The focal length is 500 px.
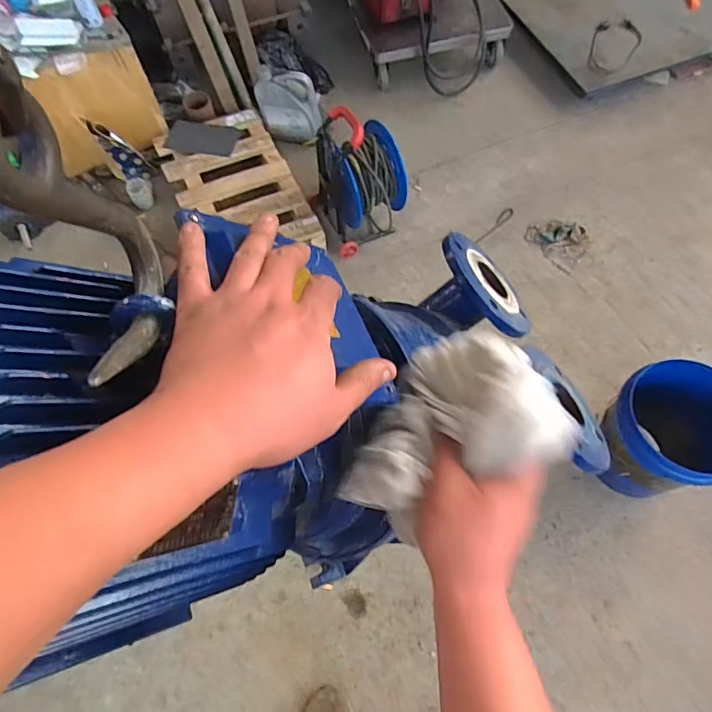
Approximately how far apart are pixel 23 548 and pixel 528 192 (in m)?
2.21

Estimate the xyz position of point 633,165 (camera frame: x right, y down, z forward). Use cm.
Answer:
(122.3, -84.0, 221.5)

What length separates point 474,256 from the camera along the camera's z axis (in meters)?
0.74

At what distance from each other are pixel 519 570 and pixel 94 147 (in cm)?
226.2

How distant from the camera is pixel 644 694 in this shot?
4.380 feet

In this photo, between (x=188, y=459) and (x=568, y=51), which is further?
(x=568, y=51)

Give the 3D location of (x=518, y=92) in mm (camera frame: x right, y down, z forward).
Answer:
(733, -1190, 2266)

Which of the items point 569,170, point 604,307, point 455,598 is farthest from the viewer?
point 569,170

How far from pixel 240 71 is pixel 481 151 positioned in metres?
1.11

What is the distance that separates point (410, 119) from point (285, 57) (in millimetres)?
654

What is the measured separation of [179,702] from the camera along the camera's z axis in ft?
4.27

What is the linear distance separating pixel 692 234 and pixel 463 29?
50.56 inches

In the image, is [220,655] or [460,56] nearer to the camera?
[220,655]

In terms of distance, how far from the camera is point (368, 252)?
1.93 meters

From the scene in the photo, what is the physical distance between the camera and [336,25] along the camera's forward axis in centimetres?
231.8

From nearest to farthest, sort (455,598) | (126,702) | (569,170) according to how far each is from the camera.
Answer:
(455,598), (126,702), (569,170)

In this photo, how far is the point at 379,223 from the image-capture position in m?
1.95

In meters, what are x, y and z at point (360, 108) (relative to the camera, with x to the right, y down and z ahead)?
(0.023, -1.155, 2.346)

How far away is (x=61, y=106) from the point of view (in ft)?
6.15

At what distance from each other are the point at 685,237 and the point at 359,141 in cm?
141.2

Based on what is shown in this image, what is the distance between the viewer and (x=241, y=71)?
2.21 meters

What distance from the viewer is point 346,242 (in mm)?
1868

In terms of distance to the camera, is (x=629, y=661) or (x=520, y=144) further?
(x=520, y=144)
